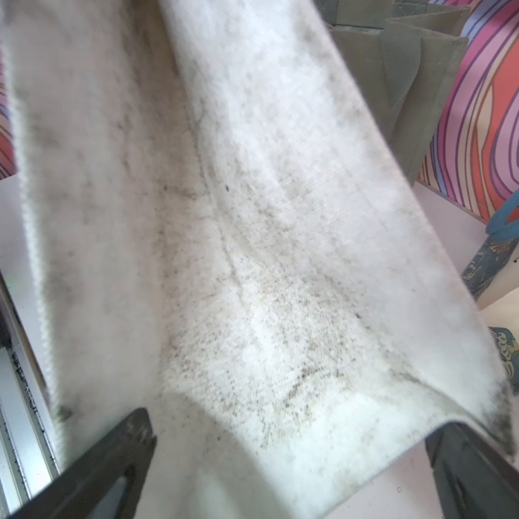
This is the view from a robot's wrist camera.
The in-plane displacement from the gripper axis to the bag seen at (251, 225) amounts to 1.9cm left and 4.4cm up.
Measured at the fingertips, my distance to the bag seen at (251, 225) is 7.4cm.
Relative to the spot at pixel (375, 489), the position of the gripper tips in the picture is higher.
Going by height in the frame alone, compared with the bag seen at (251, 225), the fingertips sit lower.
